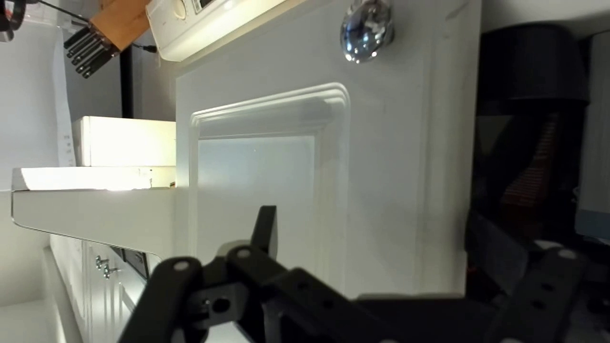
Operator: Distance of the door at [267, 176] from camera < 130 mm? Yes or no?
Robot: no
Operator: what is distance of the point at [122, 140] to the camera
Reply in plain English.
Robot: In camera coordinates, the point at [122, 140] has a depth of 1081 mm.
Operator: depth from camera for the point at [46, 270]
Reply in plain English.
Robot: The camera depth at the point at [46, 270] is 1972 mm.
